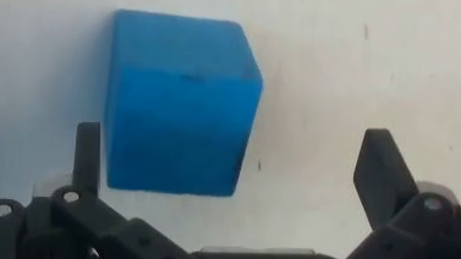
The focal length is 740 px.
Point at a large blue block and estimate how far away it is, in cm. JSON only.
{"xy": [179, 100], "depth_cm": 25.0}
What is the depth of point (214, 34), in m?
0.277
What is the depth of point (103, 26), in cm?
29.1
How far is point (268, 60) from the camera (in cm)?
30.4
